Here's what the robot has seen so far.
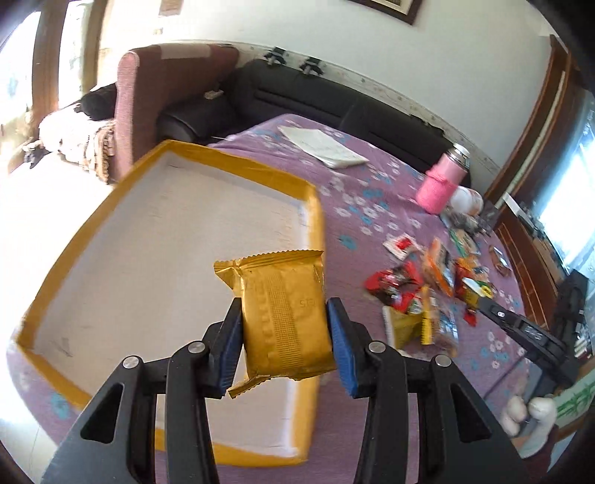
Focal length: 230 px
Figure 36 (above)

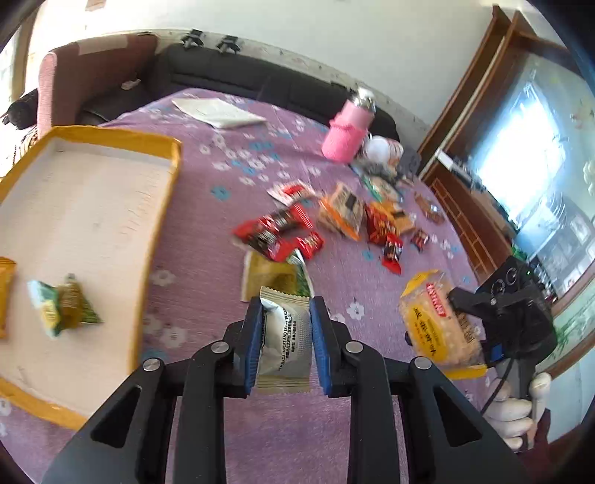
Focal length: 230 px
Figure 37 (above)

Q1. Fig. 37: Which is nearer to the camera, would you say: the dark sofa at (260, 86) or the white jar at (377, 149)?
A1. the white jar

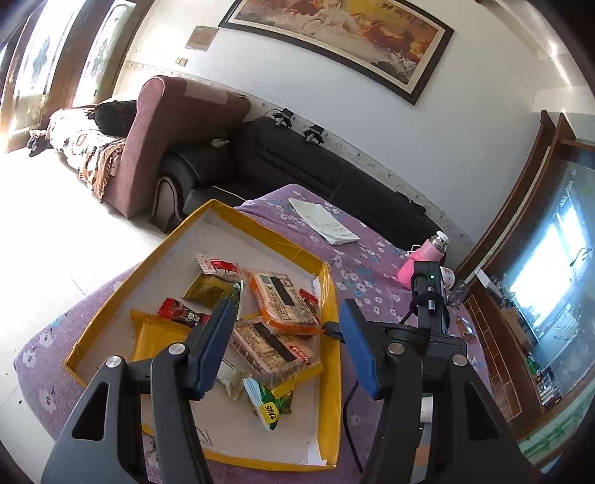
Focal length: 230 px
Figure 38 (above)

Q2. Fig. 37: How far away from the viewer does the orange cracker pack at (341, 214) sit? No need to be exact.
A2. 30 cm

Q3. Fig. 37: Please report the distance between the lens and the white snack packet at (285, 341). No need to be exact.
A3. 10 cm

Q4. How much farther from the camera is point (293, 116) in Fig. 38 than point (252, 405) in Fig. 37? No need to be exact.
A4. 153 cm

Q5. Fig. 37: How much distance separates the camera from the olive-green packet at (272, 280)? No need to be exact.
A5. 21 cm

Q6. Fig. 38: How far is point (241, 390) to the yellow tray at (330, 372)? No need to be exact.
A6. 10 cm

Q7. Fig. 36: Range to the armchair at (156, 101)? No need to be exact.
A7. 94 cm

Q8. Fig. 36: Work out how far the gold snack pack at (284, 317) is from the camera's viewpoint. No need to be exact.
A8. 10 cm

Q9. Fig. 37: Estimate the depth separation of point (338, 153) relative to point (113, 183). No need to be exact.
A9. 27 cm

